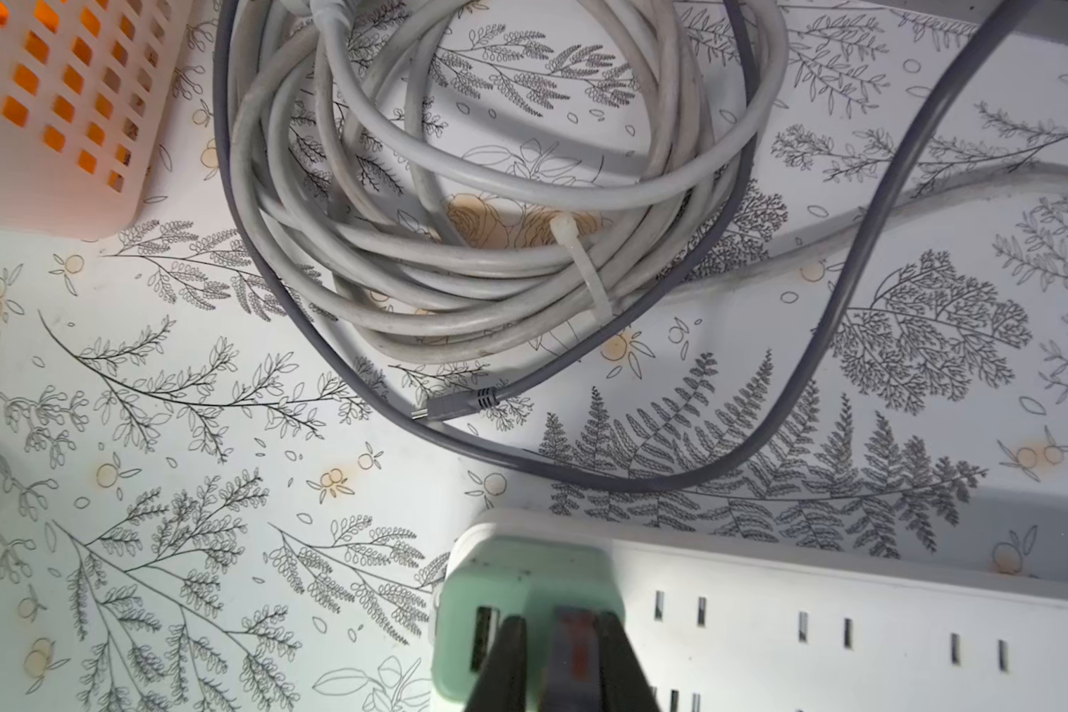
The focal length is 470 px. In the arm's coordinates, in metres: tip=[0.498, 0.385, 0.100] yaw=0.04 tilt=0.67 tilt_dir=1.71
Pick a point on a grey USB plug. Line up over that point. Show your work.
Grey USB plug: pixel (570, 649)
Spot straight below the gripper: (556, 641)
Gap right in the picture ≈ 0.003 m
Gap up in the picture ≈ 0.002 m
Picture right, in the arm's axes = (cos(yaw), sin(yaw)) = (cos(0.04), sin(0.04)) = (0.999, 0.040)
Picture up, in the arm's axes = (-sin(yaw), cos(yaw)) = (-0.040, 0.999)
Move = gap right * picture right + gap up * picture up = 0.003 * (0.999, 0.040) + 0.002 * (-0.040, 0.999) = (0.003, 0.002) m
Goal = tip + move = (0.498, 0.385) + (0.003, 0.002) = (0.501, 0.387) m
Length of the move = sqrt(0.003^2 + 0.002^2) = 0.004 m
Lined up before moving (within 0.02 m)? 0.004 < 0.02, so yes
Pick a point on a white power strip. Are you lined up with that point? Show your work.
White power strip: pixel (896, 588)
Spot straight below the gripper: (556, 641)
Gap right in the picture ≈ 0.098 m
Gap up in the picture ≈ 0.000 m
Picture right, in the arm's axes = (cos(yaw), sin(yaw)) = (cos(0.04), sin(0.04)) = (0.999, 0.040)
Picture up, in the arm's axes = (-sin(yaw), cos(yaw)) = (-0.040, 0.999)
Move = gap right * picture right + gap up * picture up = 0.098 * (0.999, 0.040) + 0.000 * (-0.040, 0.999) = (0.098, 0.004) m
Goal = tip + move = (0.498, 0.385) + (0.098, 0.004) = (0.596, 0.389) m
Length of the move = sqrt(0.098^2 + 0.004^2) = 0.098 m
Lined up (within 0.02 m)? 0.098 >= 0.02, so no
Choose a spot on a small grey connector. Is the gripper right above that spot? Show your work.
Small grey connector: pixel (456, 405)
Spot straight below the gripper: (556, 641)
Gap right in the picture ≈ -0.047 m
Gap up in the picture ≈ 0.056 m
Picture right, in the arm's axes = (cos(yaw), sin(yaw)) = (cos(0.04), sin(0.04)) = (0.999, 0.040)
Picture up, in the arm's axes = (-sin(yaw), cos(yaw)) = (-0.040, 0.999)
Move = gap right * picture right + gap up * picture up = -0.047 * (0.999, 0.040) + 0.056 * (-0.040, 0.999) = (-0.049, 0.054) m
Goal = tip + move = (0.498, 0.385) + (-0.049, 0.054) = (0.449, 0.439) m
Length of the move = sqrt((-0.049)^2 + 0.054^2) = 0.073 m
Lined up (within 0.02 m)? 0.073 >= 0.02, so no
